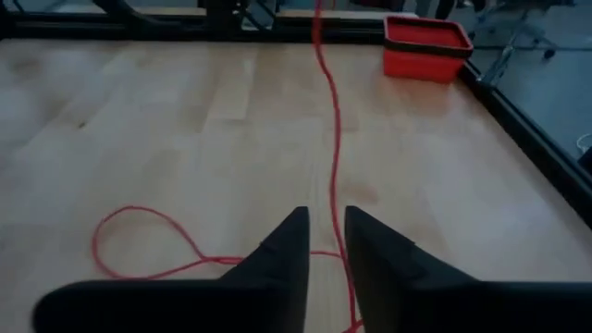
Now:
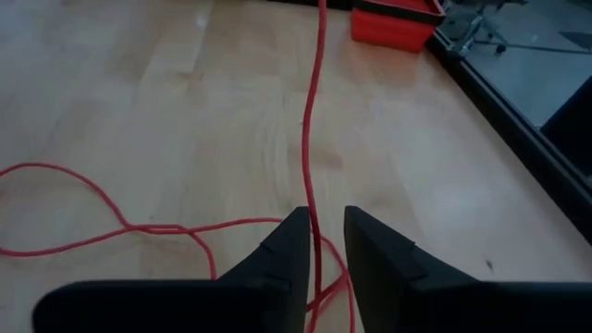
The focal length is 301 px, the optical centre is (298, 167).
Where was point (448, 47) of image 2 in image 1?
[479, 77]
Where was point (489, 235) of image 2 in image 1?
[522, 263]
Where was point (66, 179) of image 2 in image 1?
[153, 218]
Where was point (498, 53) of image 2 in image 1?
[545, 59]
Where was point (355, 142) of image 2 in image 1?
[390, 177]
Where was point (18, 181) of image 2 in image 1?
[120, 221]
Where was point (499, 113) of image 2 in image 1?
[531, 141]
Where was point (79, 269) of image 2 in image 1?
hidden
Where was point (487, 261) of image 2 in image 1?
hidden
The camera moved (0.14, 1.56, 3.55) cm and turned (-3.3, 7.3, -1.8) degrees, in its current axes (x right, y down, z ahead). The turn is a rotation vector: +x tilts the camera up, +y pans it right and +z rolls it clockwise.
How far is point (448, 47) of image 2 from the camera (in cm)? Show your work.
In image 1: (479, 77)
Lens distortion: small
Corrected for the turn = (479, 77) rotated by (3.3, -7.3, 1.8) degrees = (436, 69)
Disparity in y = 69 − 47 = 22 px
Pixels from centre = 69 − 167 = -98 px
Depth = (focal length × move down − pixels from centre × move ahead) / disparity = (301 × 1.56 − (-98) × 3.55) / 22 = (469.56 − (-347.9)) / 22 = 817.46 / 22 = 37.2 cm
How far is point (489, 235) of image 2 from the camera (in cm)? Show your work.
In image 1: (522, 263)
Lens distortion: small
Corrected for the turn = (522, 263) rotated by (3.3, -7.3, 1.8) degrees = (462, 243)
Disparity in x = 462 − 489 = -27 px
Pixels from centre = 462 − 298 = 164 px
Depth = (focal length × move right − pixels from centre × move ahead) / disparity = (301 × 0.14 − 164 × 3.55) / (-27) = (42.14 − 582.2) / (-27) = -540.06 / (-27) = 20.0 cm
